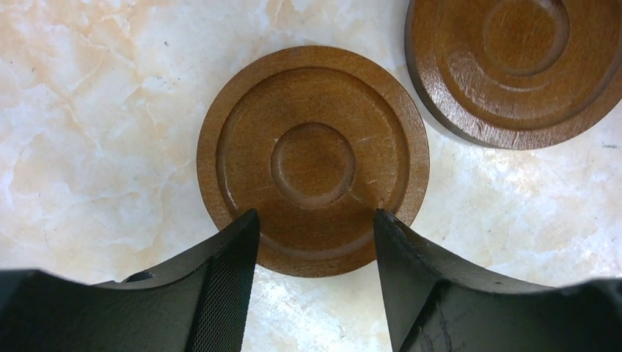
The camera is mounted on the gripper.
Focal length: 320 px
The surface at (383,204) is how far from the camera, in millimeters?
156 millimeters
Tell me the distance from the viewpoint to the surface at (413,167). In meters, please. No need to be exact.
0.15 meters
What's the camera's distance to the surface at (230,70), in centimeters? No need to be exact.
15 centimeters
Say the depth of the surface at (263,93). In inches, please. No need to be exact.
6 inches
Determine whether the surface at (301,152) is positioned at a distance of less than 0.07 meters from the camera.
No
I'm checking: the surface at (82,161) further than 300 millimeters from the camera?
No
